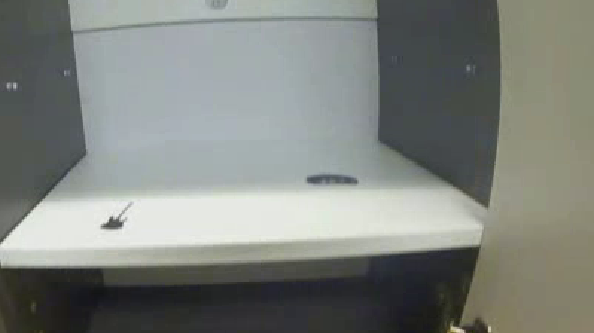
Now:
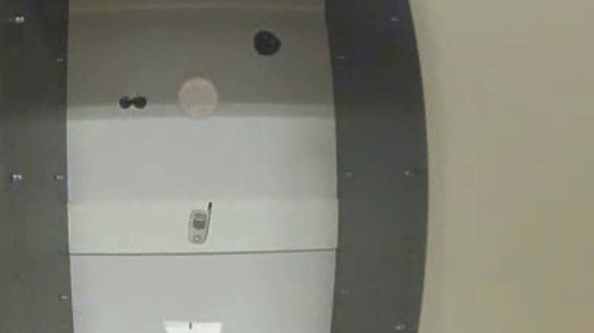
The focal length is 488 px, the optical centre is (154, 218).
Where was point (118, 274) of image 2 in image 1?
[129, 48]
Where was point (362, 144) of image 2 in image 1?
out of view
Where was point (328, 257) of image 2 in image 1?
[367, 33]
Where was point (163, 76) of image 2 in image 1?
out of view
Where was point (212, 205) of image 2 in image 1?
out of view
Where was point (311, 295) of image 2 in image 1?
[353, 74]
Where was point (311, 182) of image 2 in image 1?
out of view
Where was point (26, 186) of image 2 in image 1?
out of view
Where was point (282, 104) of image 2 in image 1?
out of view
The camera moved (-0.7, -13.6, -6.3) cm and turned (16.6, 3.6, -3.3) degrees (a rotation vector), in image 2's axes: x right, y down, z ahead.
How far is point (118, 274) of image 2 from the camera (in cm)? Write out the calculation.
In image 1: (129, 48)
Lens distortion: too large to triangulate
Estimated depth ≈ 60.4 cm
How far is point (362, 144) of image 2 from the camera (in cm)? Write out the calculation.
In image 1: out of view, so can't triangulate
Estimated depth ≈ 49.8 cm
